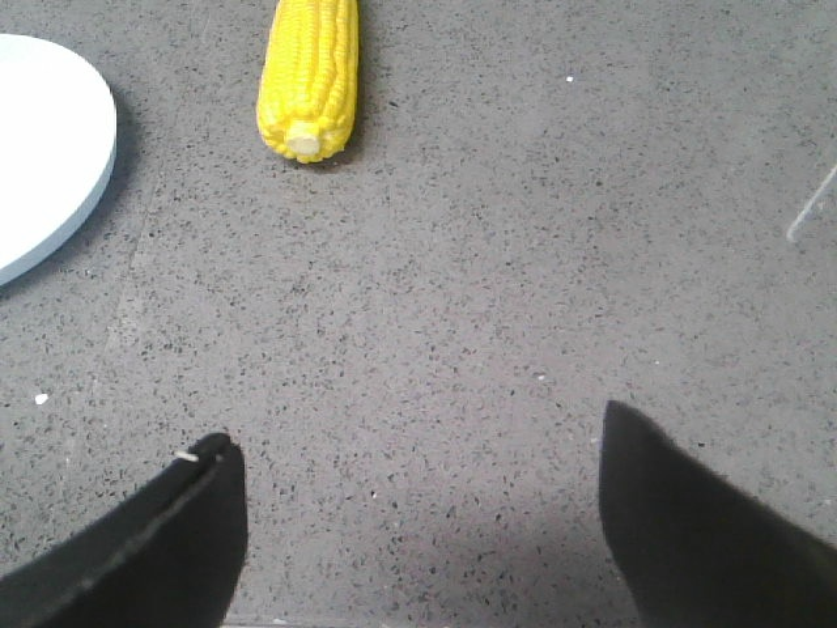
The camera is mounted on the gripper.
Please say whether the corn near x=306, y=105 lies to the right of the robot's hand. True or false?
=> False.
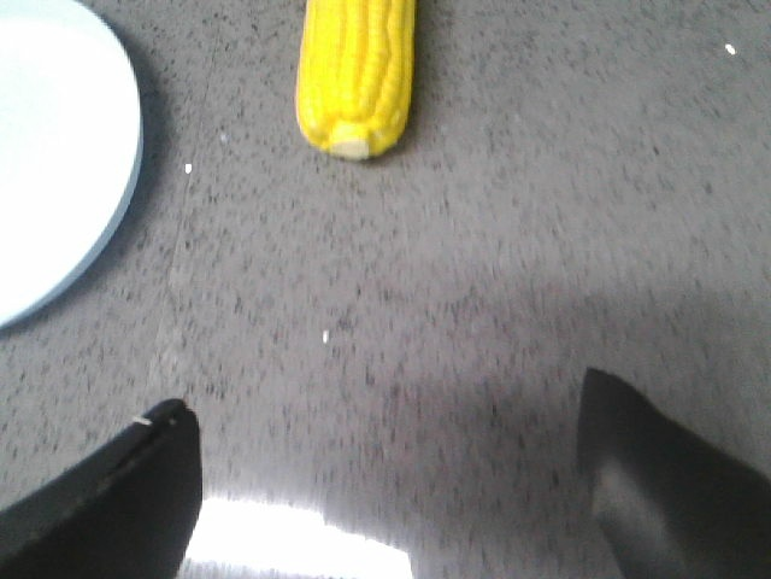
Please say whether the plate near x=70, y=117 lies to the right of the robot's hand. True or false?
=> False.
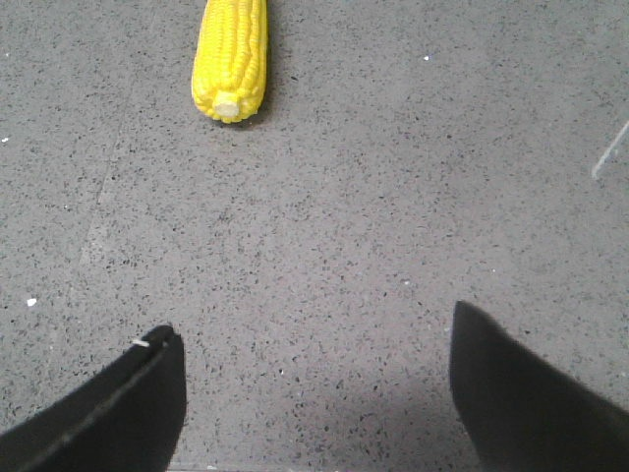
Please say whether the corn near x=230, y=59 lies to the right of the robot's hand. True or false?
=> False.
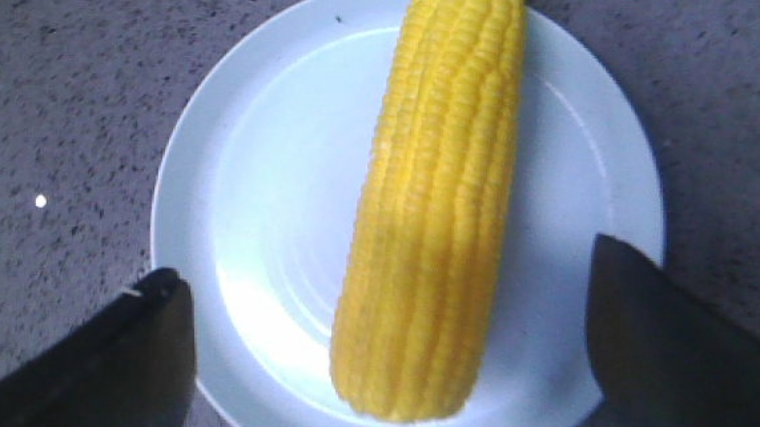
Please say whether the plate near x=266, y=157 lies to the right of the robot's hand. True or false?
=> False.
